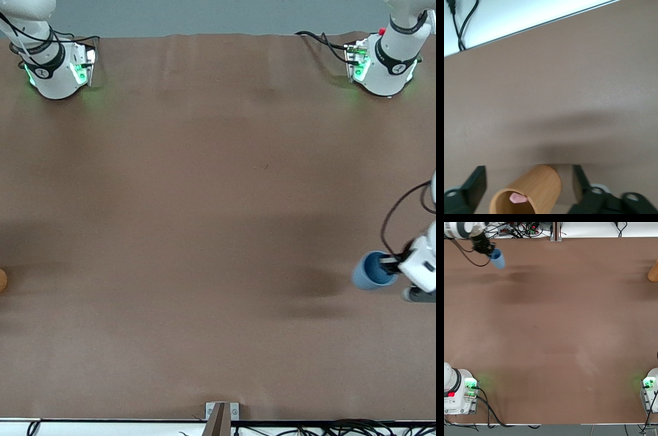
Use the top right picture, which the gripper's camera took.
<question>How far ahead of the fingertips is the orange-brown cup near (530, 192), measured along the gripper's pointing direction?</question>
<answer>7.6 centimeters</answer>
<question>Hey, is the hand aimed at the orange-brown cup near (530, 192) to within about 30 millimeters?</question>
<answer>No</answer>
